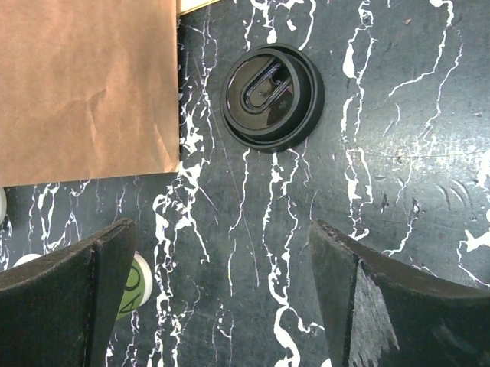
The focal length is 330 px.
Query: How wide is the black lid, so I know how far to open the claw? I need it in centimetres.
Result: I'd estimate 8.5 cm.
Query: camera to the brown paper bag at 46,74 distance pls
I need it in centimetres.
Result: Approximately 21.4 cm.
